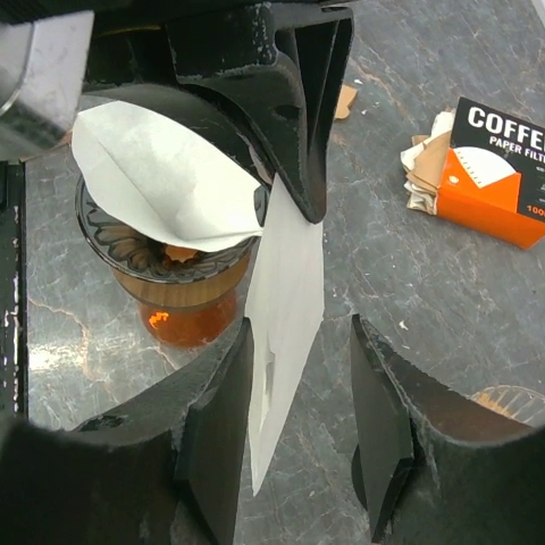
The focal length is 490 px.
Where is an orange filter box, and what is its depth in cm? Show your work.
Pixel: (501, 170)
Endpoints: (481, 231), (522, 120)
Apparent span = √((522 - 481)² + (231 - 120)²) = 118 px
Actual span ≈ 13.8 cm
Distance from the camera = focal length × actual span / apparent span = 490 × 13.8 / 118 = 57.3 cm
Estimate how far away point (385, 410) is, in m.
0.085
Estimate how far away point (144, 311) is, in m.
0.444
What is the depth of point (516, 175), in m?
0.530
